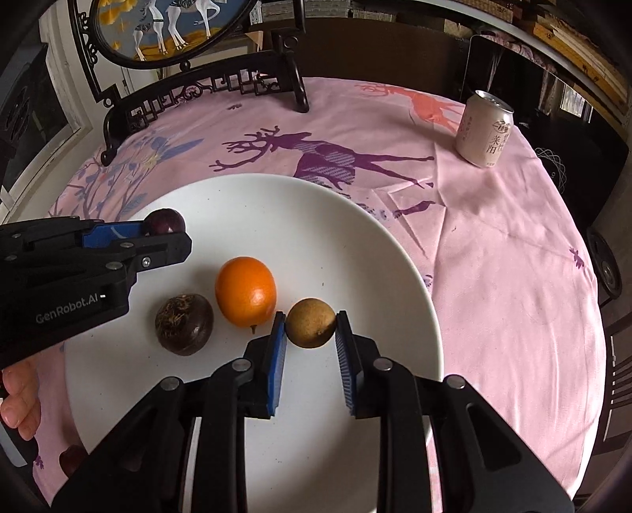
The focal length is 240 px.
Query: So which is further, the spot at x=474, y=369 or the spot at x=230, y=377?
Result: the spot at x=474, y=369
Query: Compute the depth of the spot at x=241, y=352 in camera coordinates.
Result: approximately 13.5 centimetres
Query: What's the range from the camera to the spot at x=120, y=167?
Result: approximately 28.2 centimetres
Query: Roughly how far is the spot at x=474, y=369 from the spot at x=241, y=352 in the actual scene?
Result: approximately 15.1 centimetres
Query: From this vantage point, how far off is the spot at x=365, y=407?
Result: approximately 6.2 centimetres
